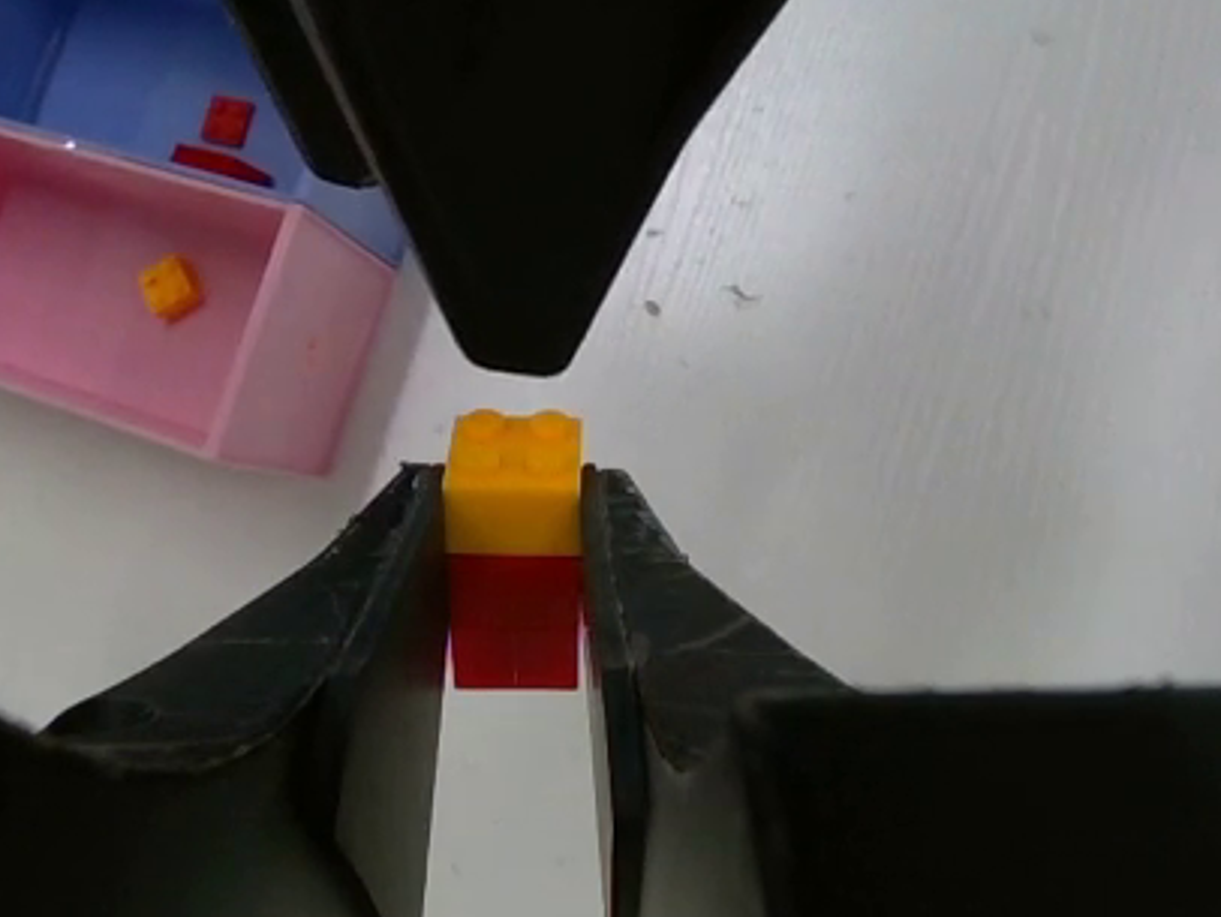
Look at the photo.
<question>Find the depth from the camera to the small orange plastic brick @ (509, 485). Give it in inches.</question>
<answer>5.2 in</answer>
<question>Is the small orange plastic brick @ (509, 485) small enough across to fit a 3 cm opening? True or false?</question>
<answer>true</answer>
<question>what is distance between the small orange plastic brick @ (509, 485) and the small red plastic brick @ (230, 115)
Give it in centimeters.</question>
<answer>31.7 cm</answer>
